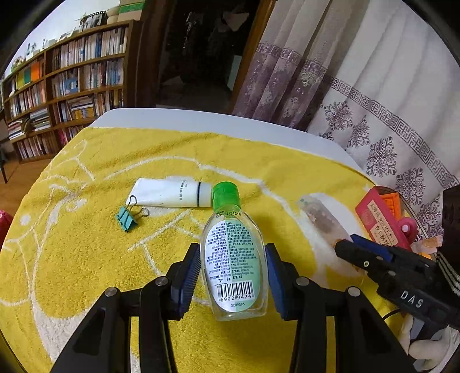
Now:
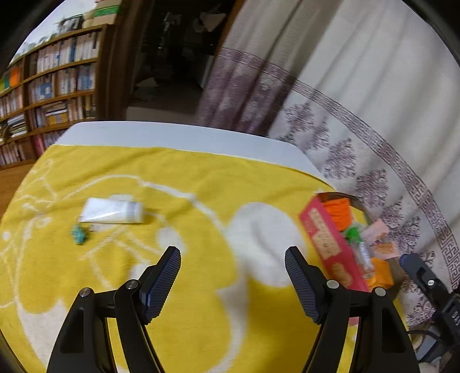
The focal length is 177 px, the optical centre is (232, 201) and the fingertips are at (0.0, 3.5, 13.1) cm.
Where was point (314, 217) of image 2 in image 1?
[372, 210]
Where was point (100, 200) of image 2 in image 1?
[154, 181]
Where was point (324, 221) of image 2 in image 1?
[382, 214]
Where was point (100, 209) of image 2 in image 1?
[155, 190]
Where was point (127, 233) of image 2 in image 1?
[192, 219]
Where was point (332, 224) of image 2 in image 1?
[390, 217]
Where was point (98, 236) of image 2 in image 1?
[152, 221]
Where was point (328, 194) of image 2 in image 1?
[381, 189]
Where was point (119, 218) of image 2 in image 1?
[182, 201]
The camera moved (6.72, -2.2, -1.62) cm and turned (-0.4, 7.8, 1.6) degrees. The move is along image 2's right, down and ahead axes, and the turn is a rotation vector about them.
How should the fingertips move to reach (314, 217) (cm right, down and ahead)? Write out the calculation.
Same point in image 1: (372, 210)
Lens distortion: too large to triangulate
Estimated depth ≈ 28.5 cm
Right of the camera ≈ 14.2 cm
Down from the camera ≈ 2.8 cm
From the fingertips = (right, down, depth) - fingertips = (14.2, 2.8, 28.5) - (0.0, 3.5, 13.1) = (14.2, -0.7, 15.4) cm
Between the fingers? no
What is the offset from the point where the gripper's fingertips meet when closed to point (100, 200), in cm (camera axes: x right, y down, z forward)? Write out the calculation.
Same point in image 1: (154, 181)
Lens distortion: too large to triangulate
Estimated depth ≈ 19.9 cm
Right of the camera ≈ -18.8 cm
Down from the camera ≈ -0.2 cm
From the fingertips = (right, down, depth) - fingertips = (-18.8, -0.2, 19.9) - (0.0, 3.5, 13.1) = (-18.8, -3.7, 6.8) cm
Between the fingers? no
